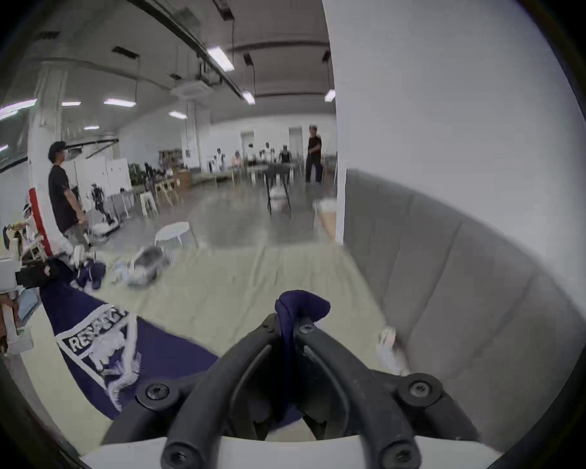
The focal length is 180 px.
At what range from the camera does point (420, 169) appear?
1.225ft

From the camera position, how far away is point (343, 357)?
0.204ft

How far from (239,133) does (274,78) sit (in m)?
2.662

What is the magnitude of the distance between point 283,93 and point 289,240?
6.411 meters

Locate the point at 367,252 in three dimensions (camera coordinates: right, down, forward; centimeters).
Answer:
(27.4, 6.6, 63.5)

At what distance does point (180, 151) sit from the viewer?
5985mm

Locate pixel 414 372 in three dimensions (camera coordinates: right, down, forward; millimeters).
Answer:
(295, 330, 291)

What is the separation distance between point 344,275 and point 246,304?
39.5cm

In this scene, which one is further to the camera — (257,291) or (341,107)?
(341,107)

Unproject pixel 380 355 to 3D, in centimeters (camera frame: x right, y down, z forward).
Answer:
(23.2, 31.6, 37.6)

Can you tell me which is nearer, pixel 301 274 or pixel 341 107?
pixel 301 274

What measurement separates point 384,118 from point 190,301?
0.962m

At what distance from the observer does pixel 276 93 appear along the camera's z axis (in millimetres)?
5605

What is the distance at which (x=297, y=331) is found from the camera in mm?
84

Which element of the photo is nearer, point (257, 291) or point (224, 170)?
point (257, 291)

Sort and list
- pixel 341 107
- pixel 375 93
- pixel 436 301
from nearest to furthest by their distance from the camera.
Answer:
1. pixel 436 301
2. pixel 375 93
3. pixel 341 107

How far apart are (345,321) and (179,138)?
322.03 inches

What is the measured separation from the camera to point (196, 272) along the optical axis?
0.747 metres

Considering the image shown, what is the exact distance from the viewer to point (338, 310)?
0.549 meters

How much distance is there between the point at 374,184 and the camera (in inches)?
21.69

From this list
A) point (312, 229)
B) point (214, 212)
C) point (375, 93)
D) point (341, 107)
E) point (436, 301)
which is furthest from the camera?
point (214, 212)

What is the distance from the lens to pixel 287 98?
223.74 inches

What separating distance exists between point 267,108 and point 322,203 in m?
4.995
